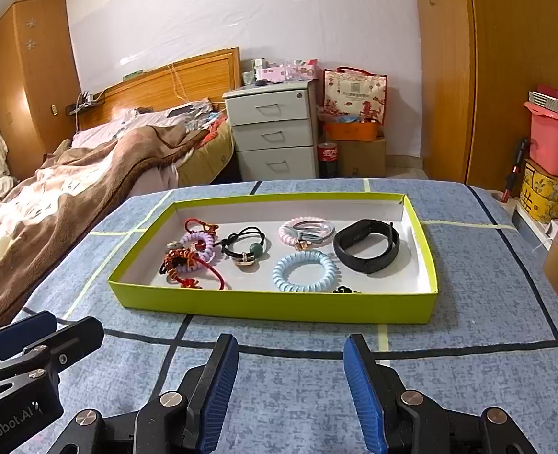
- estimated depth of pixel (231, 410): 155 millimeters.
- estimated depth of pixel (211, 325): 218 millimeters.
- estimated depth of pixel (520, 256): 228 millimeters.
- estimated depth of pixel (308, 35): 1449 millimeters.
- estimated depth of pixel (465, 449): 51 millimeters.
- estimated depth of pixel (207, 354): 192 millimeters.
